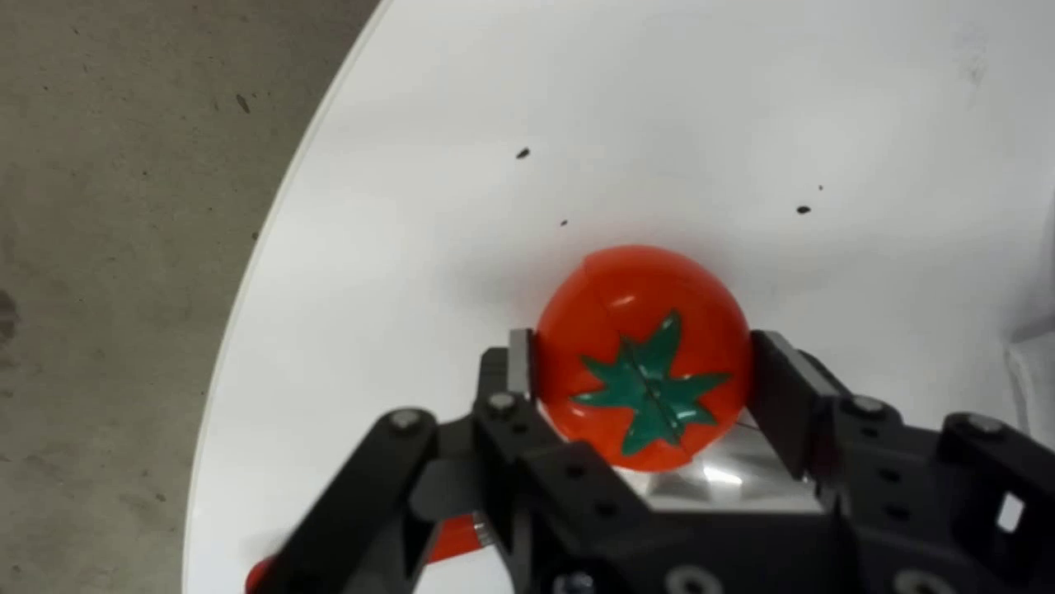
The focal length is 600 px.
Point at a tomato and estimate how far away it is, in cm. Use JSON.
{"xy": [638, 288], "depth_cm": 14.8}
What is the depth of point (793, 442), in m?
0.140
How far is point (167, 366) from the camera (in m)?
1.062
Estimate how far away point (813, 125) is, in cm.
16.7
